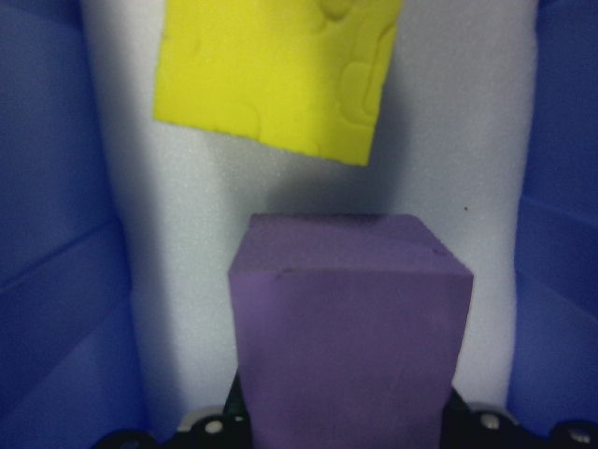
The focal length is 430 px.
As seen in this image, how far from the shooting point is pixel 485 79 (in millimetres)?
174

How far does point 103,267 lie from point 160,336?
0.050 meters

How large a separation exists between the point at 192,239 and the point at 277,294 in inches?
3.88

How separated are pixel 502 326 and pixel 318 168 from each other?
0.113 meters

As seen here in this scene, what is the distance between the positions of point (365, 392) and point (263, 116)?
78 millimetres

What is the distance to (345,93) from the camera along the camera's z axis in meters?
0.117

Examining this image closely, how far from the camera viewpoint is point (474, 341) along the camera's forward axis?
204mm

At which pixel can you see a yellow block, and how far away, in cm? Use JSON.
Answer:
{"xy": [276, 70], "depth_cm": 11.6}

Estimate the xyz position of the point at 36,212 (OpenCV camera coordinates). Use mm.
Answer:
(-81, -4, 132)

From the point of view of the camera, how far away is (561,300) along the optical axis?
0.164 meters

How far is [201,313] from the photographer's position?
0.653 ft

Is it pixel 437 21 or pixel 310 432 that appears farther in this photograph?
pixel 437 21

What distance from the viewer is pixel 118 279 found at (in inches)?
7.04

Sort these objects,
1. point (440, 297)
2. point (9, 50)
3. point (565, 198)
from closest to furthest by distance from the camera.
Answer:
point (440, 297)
point (9, 50)
point (565, 198)

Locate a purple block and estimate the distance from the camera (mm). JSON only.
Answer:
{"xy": [350, 327], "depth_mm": 104}

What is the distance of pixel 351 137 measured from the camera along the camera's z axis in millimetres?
120

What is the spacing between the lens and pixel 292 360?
0.354 ft

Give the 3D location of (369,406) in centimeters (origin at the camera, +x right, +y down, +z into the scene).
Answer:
(1.7, 4.7, 11.2)

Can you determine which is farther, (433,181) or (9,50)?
(433,181)
